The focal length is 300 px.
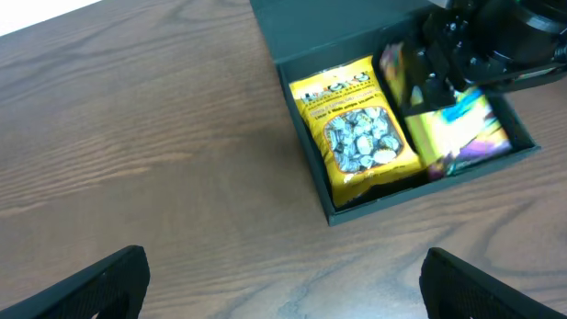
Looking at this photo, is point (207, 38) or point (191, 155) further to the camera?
point (207, 38)

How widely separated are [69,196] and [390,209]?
429 mm

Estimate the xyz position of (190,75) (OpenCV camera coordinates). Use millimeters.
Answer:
(-140, -126, 447)

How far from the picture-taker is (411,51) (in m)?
0.24

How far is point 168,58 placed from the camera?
1.520 ft

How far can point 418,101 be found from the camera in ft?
0.84

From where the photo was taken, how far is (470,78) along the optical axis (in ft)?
0.67

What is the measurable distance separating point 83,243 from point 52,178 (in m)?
0.11

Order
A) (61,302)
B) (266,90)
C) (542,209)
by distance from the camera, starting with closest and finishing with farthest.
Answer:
(61,302) < (542,209) < (266,90)

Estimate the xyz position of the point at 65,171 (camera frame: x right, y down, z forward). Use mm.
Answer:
(-316, 17, 427)

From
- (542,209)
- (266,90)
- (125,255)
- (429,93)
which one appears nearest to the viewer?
(125,255)

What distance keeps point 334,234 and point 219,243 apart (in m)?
0.14

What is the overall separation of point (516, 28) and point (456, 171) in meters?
0.15

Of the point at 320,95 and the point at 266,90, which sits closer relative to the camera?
the point at 320,95

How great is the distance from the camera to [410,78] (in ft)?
0.93

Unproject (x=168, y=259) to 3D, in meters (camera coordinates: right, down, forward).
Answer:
(-0.142, 0.123, 0.366)

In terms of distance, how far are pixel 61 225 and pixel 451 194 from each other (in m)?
0.50

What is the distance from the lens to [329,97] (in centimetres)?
36.9

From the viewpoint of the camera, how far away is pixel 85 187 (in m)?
0.41

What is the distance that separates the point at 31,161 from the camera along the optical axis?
44.1 cm

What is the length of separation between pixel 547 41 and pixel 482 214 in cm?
20.6

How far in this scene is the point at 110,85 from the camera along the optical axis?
463 millimetres

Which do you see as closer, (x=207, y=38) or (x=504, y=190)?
(x=504, y=190)
